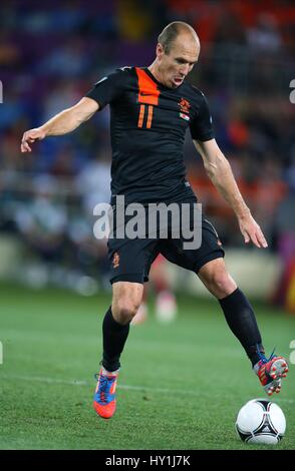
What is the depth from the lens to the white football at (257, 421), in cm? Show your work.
Edges: (235, 421), (286, 421)
Actual span across the line of sight ≈ 29.9 cm
Apparent span = 286 − 235 = 51 px
Focal length ≈ 1920 px
Distance from the camera = focal length × actual span / apparent span = 1920 × 29.9 / 51 = 1125.6 cm
